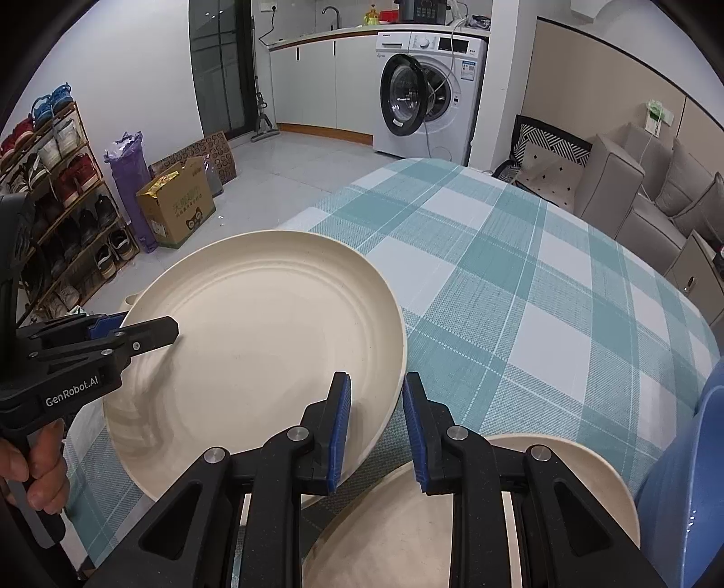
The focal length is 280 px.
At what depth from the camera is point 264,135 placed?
6.208 ft

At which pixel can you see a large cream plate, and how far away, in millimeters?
(267,329), 175 millimeters

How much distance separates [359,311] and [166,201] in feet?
3.721

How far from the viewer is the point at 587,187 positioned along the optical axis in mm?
939

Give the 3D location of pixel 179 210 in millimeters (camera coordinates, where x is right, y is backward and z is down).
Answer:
(-827, -899, -437)

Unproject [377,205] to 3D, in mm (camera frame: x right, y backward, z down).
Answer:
(3, -311, -128)

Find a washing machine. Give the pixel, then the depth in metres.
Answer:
(430, 91), 0.970 metres

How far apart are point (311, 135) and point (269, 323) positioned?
90.23 inches

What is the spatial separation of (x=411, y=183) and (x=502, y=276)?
0.639 feet

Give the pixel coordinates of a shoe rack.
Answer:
(59, 190)

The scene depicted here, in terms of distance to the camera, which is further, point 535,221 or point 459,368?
point 535,221

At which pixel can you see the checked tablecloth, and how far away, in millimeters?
(520,281), 240 millimeters

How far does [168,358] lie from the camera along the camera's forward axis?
0.155 metres

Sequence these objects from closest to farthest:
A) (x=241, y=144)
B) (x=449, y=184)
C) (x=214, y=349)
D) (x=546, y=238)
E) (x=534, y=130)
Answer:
(x=214, y=349) < (x=546, y=238) < (x=449, y=184) < (x=534, y=130) < (x=241, y=144)

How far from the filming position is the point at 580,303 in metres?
0.226

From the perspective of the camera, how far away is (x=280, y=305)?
0.185 meters

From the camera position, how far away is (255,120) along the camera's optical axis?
71.51 inches

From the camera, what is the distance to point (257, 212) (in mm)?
1117

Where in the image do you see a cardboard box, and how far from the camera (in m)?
(180, 208), 0.905 m

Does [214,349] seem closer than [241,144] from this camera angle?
Yes

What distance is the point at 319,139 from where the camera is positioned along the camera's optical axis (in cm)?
179.6

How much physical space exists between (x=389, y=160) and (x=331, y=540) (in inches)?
68.25

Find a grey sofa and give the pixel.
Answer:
(655, 190)
